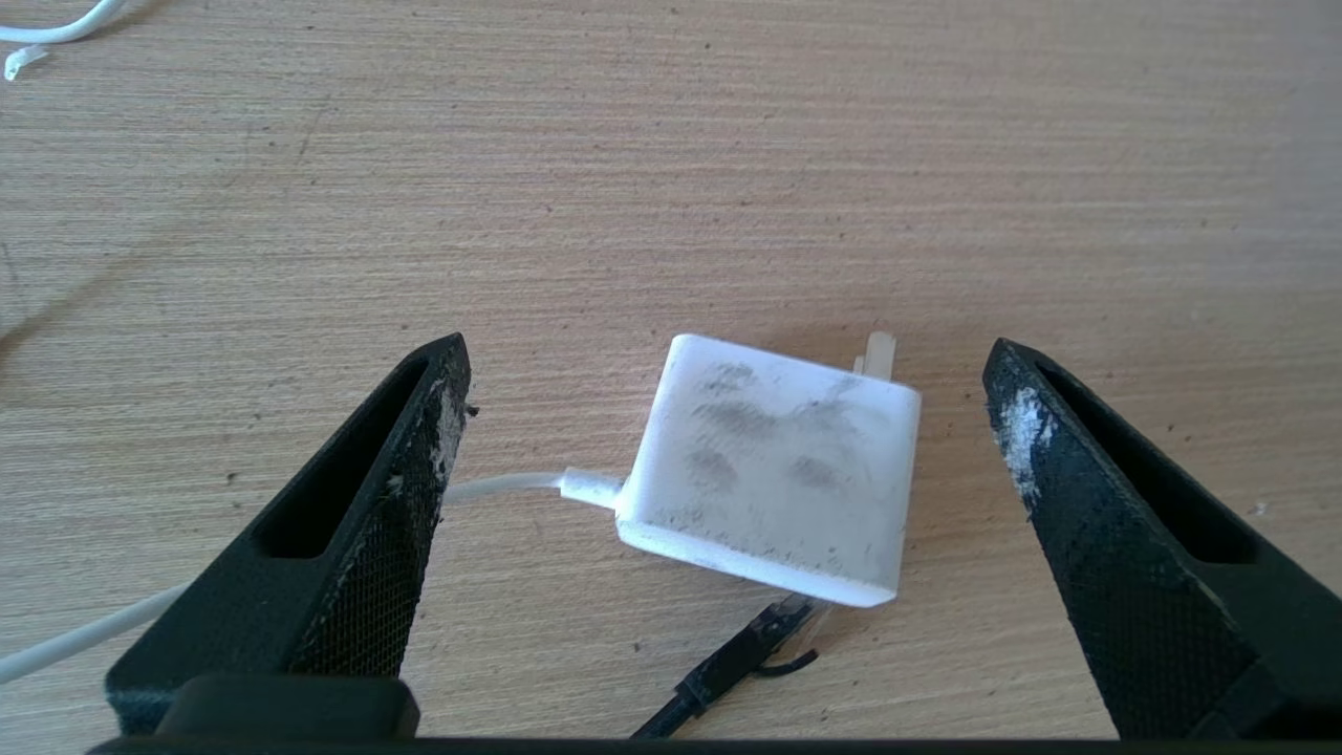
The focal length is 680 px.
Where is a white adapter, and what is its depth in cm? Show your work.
Position in the image: (761, 496)
Endpoints: (641, 440), (911, 475)
Span in pixels = sqrt((911 - 641)**2 + (475 - 440)**2) = 272 px
True span ~ 5.8 cm
Depth = focal length * true span / span in pixels = 680 * 5.8 / 272 = 14.5 cm
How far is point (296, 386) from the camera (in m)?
0.18
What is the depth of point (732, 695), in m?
0.16
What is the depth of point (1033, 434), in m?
0.10
